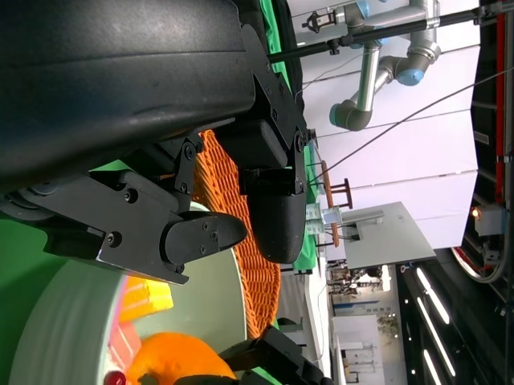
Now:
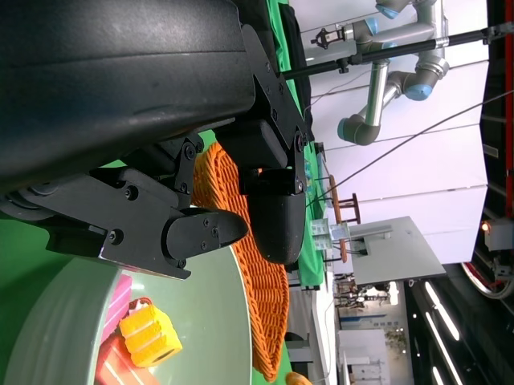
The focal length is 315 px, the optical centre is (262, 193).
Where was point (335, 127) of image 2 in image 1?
[327, 113]
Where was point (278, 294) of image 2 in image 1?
[269, 274]
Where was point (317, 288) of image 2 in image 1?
[310, 272]
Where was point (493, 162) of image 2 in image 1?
[483, 148]
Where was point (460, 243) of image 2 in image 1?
[450, 228]
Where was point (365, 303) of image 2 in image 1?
[358, 290]
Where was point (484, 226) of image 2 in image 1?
[474, 212]
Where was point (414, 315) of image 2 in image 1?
[406, 301]
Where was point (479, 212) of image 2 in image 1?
[469, 197]
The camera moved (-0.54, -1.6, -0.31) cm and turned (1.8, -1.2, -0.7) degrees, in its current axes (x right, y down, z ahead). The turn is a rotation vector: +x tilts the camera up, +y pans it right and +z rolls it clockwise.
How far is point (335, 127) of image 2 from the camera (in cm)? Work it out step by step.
In image 1: (327, 113)
Lens distortion: small
Without the rotation = (327, 113) rotated by (-1.8, 1.2, 0.7) degrees = (334, 124)
Shift in y = 124 - 127 = -3 px, too small to triangulate
Depth by eye ~ 194.0 cm
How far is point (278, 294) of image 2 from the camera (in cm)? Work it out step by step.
In image 1: (269, 274)
Lens distortion: small
Without the rotation = (269, 274) rotated by (-1.8, 1.2, 0.7) degrees = (275, 285)
Shift in y = 285 - 294 = -9 px, too small to triangulate
Depth by eye ~ 51.7 cm
